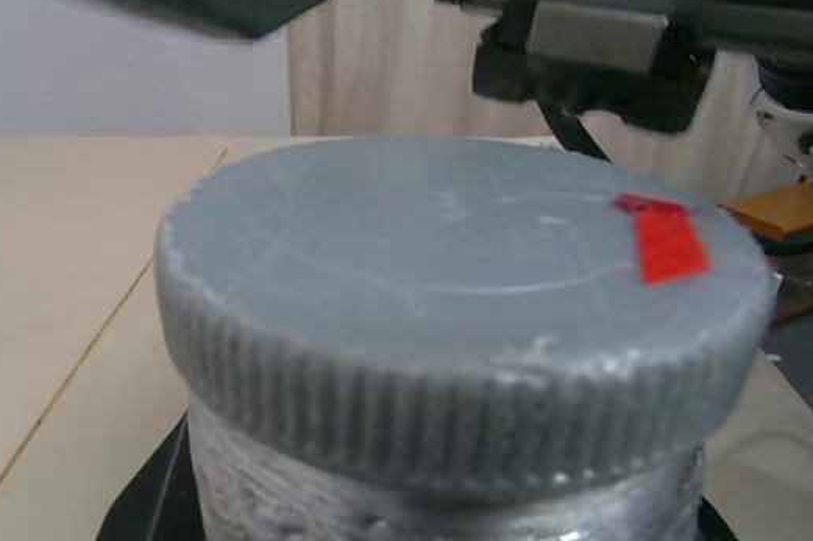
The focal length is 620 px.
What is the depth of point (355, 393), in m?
0.051
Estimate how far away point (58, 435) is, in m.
0.313
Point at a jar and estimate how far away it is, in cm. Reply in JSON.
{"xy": [454, 412], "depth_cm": 5.0}
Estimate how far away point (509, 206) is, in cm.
6.1
